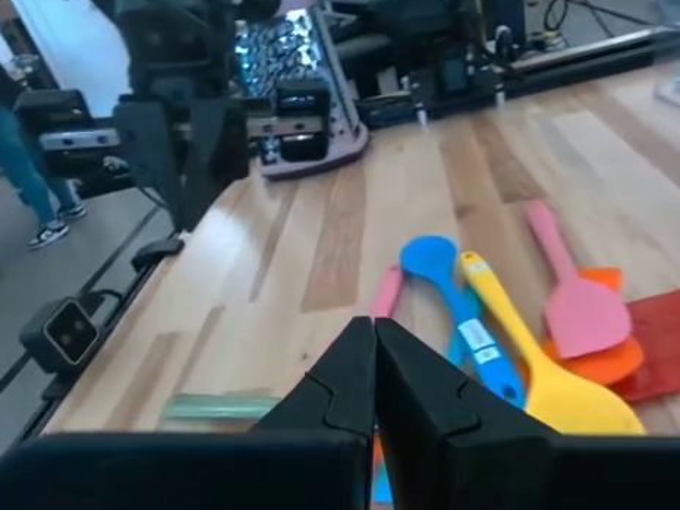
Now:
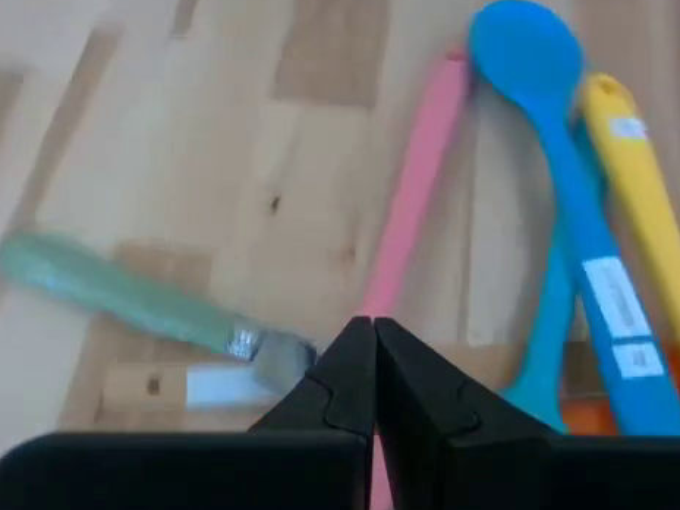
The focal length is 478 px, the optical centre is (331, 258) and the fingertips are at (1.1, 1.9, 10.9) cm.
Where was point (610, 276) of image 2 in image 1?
[471, 327]
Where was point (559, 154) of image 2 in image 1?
[449, 293]
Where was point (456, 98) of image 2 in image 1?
[395, 285]
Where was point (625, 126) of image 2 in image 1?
[477, 266]
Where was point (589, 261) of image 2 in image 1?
[461, 325]
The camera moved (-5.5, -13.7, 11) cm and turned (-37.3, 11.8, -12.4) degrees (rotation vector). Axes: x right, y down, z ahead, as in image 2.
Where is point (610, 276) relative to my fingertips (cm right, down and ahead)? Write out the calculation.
In image 1: (471, 327)
Lens distortion: small
Corrected for the turn = (471, 327) rotated by (37.3, -11.8, 12.4) degrees = (393, 19)
Parallax in y = 19 - 276 = -257 px
Pixels from centre = 19 - 258 = -239 px
Depth = (focal length * move down - pixels from centre * move ahead) / parallax = (478 * (-13.7) - (-239) * 11) / (-257) = (-6548.6 - (-2629)) / (-257) = -3919.6 / (-257) = 15.3 cm
Right of the camera = (x - centre x) * depth / focal length = (610 - 331) * 15.3 / 478 = 8.9 cm
Down from the camera = (y - centre y) * depth / focal length = (276 - 258) * 15.3 / 478 = 0.6 cm
From the fingertips = (right, down, depth) - fingertips = (8.9, 0.6, 15.3) - (1.1, 1.9, 10.9) = (7.8, -1.3, 4.4) cm
Is that point where the fingertips would close? no
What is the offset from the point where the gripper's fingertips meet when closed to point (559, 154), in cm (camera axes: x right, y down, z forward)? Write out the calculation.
In image 1: (449, 293)
Lens distortion: small
Corrected for the turn = (449, 293) rotated by (37.3, -11.8, 12.4) degrees = (383, -28)
Parallax in y = -28 - 154 = -182 px
Pixels from centre = -28 - 258 = -286 px
Depth = (focal length * move down - pixels from centre * move ahead) / parallax = (478 * (-13.7) - (-286) * 11) / (-182) = (-6548.6 - (-3146)) / (-182) = -3402.6 / (-182) = 18.7 cm
Right of the camera = (x - centre x) * depth / focal length = (559 - 331) * 18.7 / 478 = 8.9 cm
Down from the camera = (y - centre y) * depth / focal length = (154 - 258) * 18.7 / 478 = -4.1 cm
From the fingertips = (right, down, depth) - fingertips = (8.9, -4.1, 18.7) - (1.1, 1.9, 10.9) = (7.8, -6.0, 7.8) cm
Is that point where the fingertips would close? no
